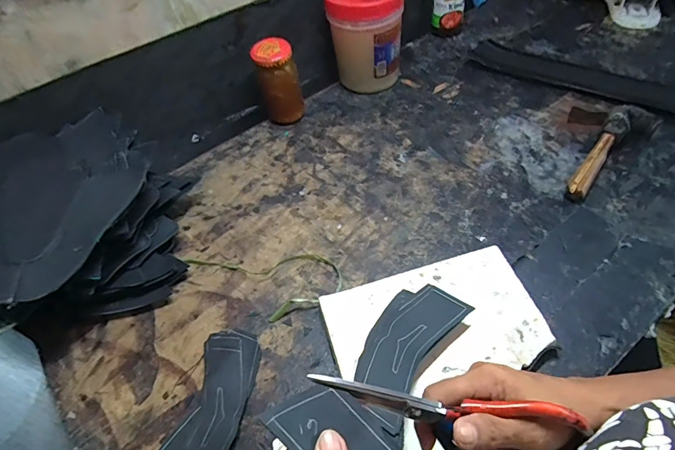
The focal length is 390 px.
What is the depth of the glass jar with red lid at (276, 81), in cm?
62.3
